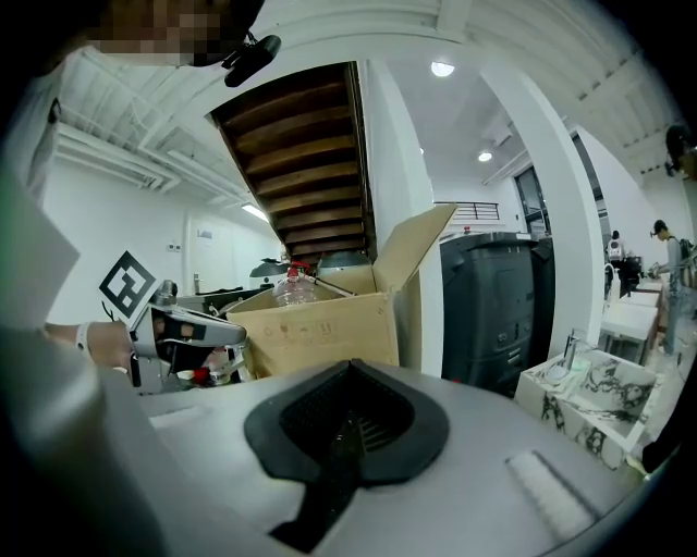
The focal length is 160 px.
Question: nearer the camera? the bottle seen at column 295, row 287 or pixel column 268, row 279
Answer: bottle seen at column 295, row 287

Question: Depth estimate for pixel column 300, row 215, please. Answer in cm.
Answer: 204.7

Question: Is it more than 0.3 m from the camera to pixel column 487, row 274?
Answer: Yes.

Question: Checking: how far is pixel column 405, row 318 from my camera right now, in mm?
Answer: 881

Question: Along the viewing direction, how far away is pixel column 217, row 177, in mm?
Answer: 1596

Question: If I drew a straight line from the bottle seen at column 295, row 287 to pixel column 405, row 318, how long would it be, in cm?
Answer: 61.7

